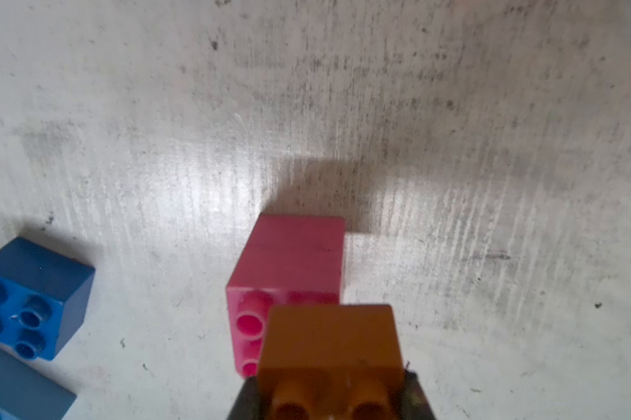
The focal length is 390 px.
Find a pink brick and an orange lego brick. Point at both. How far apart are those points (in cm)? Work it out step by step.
Pink brick: pixel (288, 273), depth ≈ 11.3 cm
Orange lego brick: pixel (331, 340), depth ≈ 9.6 cm
Difference across the image ≈ 1.7 cm
Depth difference = 11.3 - 9.6 = 1.7 cm
Total distance = sqrt(difference across the image^2 + depth difference^2) = sqrt(1.7^2 + 1.7^2) = 2.4 cm
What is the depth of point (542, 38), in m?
0.117
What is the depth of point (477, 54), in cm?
11.9
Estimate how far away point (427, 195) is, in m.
0.137
